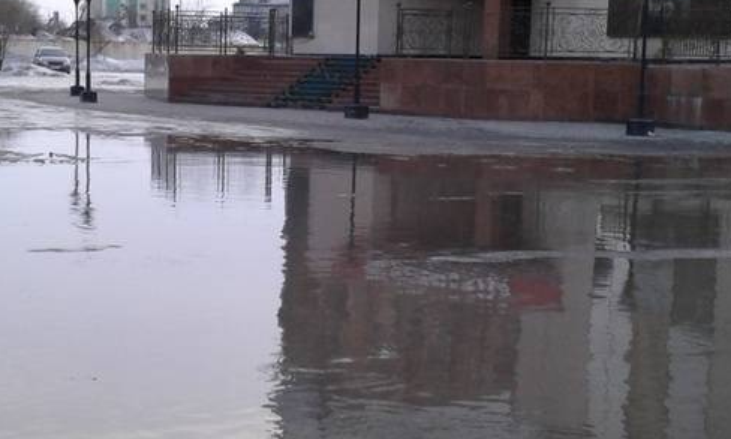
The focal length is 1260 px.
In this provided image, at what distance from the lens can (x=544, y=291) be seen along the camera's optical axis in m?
10.3

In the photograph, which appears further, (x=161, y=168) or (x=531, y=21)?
(x=531, y=21)

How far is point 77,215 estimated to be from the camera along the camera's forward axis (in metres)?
13.7

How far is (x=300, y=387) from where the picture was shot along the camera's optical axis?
7205 millimetres

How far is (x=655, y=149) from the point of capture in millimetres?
26267

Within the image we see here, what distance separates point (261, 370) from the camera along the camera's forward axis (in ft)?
24.7

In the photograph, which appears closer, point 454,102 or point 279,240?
point 279,240

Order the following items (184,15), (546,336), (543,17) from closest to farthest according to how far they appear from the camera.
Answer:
(546,336) < (543,17) < (184,15)

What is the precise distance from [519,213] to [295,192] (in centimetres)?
313

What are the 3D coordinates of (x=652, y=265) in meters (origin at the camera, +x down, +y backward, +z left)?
(0.42, -11.71, -2.61)

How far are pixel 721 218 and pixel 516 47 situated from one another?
2231cm

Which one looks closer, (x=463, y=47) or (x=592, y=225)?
(x=592, y=225)

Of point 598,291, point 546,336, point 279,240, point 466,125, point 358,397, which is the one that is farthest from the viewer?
point 466,125

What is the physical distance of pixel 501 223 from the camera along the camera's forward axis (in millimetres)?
14243

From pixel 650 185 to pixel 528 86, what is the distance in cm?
1216

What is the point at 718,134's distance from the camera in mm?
28956

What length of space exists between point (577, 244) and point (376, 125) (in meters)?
18.0

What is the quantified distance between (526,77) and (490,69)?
3.11 ft

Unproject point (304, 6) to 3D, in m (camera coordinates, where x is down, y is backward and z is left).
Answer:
(-7.49, -44.42, 2.14)

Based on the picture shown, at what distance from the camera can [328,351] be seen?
26.5ft

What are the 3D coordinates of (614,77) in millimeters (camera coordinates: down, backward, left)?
(-3438, -30938, -6004)

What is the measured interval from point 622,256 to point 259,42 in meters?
35.6

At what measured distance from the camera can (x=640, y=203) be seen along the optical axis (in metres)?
16.7
